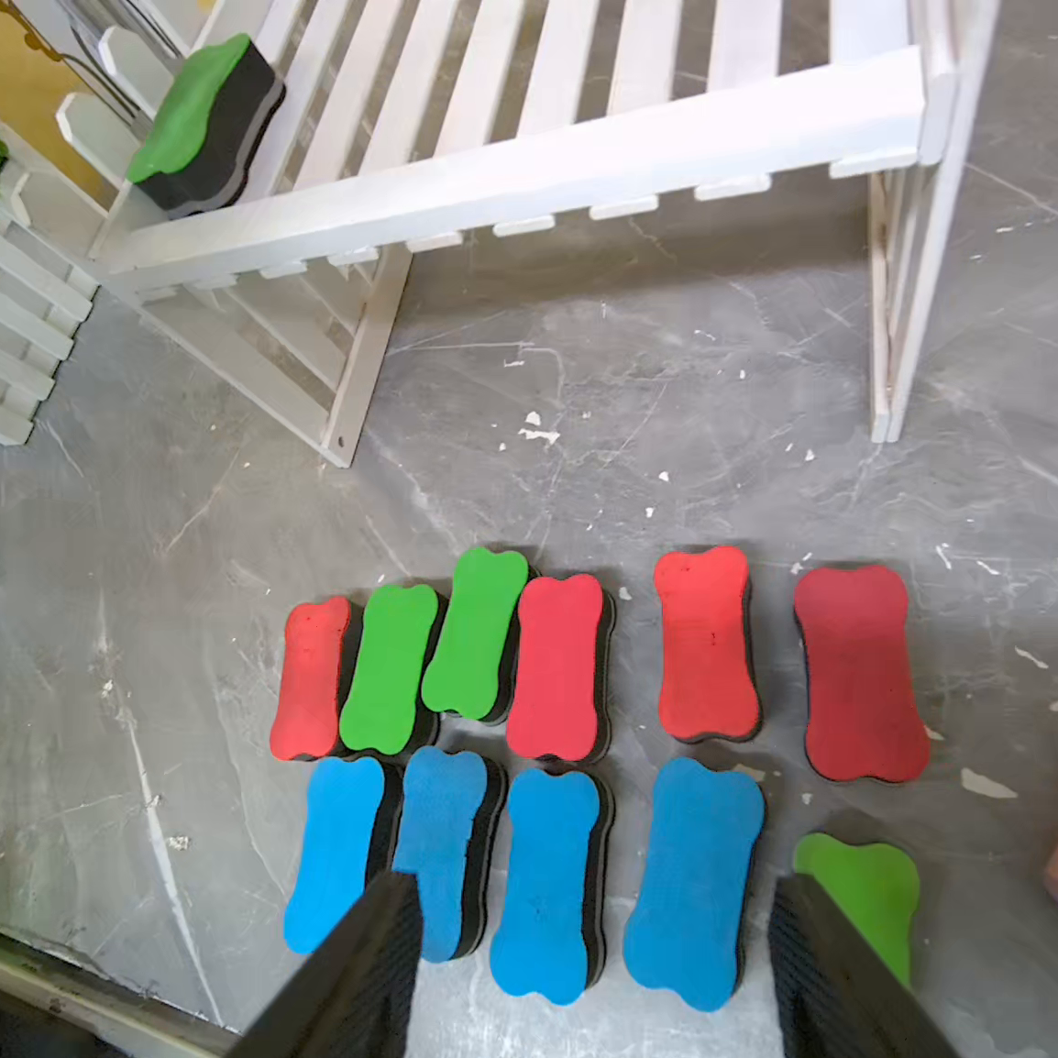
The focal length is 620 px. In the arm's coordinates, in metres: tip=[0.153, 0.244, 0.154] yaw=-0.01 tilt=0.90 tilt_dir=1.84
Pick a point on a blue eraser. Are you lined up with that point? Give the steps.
Blue eraser: pixel (683, 933)
Spot straight below the gripper: (711, 866)
Gap right in the image ≈ -0.010 m
Gap up in the image ≈ -0.020 m
Image right, in the arm's axes = (cos(yaw), sin(yaw)) = (cos(-0.01), sin(-0.01)) = (1.000, -0.010)
Image up, in the arm's axes = (-sin(yaw), cos(yaw)) = (0.010, 1.000)
Move = gap right · image right + gap up · image up = -0.010 · (1.000, -0.010) + (-0.020) · (0.010, 1.000) = (-0.010, -0.020) m
Goal = tip + move = (0.153, 0.244) + (-0.010, -0.020) = (0.143, 0.224) m
Distance to move = √((-0.010)² + (-0.020)²) = 0.022 m
Lined up (within 0.02 m)? 0.022 ≥ 0.02, so no
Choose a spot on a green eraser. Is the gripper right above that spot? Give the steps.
Green eraser: pixel (468, 666)
Spot straight below the gripper: (711, 866)
Gap right in the image ≈ -0.098 m
Gap up in the image ≈ 0.070 m
Image right, in the arm's axes = (cos(yaw), sin(yaw)) = (cos(-0.01), sin(-0.01)) = (1.000, -0.010)
Image up, in the arm's axes = (-sin(yaw), cos(yaw)) = (0.010, 1.000)
Move = gap right · image right + gap up · image up = -0.098 · (1.000, -0.010) + 0.070 · (0.010, 1.000) = (-0.097, 0.071) m
Goal = tip + move = (0.153, 0.244) + (-0.097, 0.071) = (0.056, 0.315) m
Distance to move = √((-0.097)² + 0.071²) = 0.120 m
Lined up (within 0.02 m)? 0.120 ≥ 0.02, so no
